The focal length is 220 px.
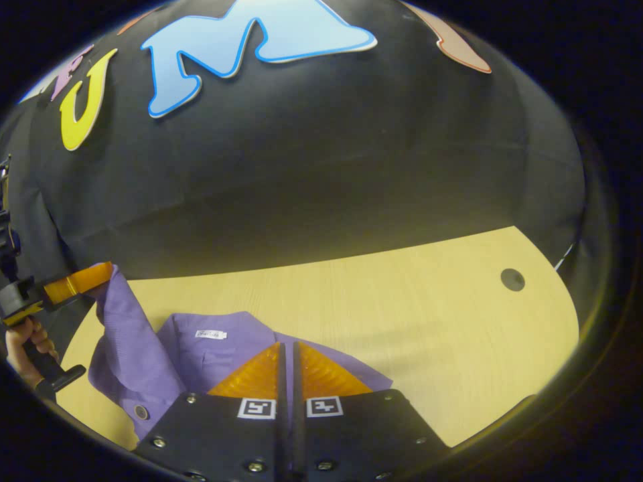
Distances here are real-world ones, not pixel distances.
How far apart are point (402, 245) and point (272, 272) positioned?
0.24 meters

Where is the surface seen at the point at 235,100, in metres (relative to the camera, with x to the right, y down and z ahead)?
(-0.097, -0.202, 0.198)

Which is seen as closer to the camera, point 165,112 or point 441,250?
point 165,112

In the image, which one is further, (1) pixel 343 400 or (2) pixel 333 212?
(2) pixel 333 212

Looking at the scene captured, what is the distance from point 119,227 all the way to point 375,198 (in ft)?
1.72

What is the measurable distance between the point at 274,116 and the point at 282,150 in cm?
5.3

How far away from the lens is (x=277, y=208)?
0.31m

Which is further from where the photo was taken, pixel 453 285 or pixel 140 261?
pixel 140 261

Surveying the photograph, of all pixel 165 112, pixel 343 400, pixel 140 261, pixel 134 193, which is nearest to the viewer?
pixel 343 400

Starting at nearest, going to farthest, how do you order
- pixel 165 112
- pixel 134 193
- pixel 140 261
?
pixel 165 112
pixel 134 193
pixel 140 261

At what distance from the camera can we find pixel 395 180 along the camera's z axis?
0.28 meters

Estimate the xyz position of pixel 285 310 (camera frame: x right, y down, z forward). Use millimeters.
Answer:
(-51, 119, 305)

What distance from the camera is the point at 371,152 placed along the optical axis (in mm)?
255

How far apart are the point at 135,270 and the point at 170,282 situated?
0.15m

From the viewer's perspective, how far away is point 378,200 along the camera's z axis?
0.992 feet

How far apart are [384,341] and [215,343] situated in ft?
0.77

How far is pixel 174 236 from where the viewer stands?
0.33 meters

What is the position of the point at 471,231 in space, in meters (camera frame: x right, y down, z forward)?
(0.292, -0.023, 0.343)

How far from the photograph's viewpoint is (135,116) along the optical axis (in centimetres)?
18.6

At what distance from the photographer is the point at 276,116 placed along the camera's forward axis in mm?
218

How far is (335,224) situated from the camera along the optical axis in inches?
12.92

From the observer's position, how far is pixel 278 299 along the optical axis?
32.6 centimetres

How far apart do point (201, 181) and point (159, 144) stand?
0.332ft
